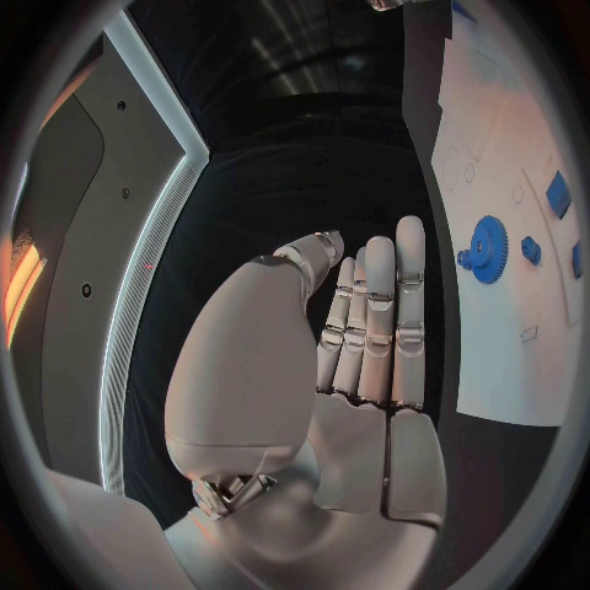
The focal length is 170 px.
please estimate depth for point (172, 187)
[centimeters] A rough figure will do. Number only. 130
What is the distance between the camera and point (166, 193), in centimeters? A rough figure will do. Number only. 126
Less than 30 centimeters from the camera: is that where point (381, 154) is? No.
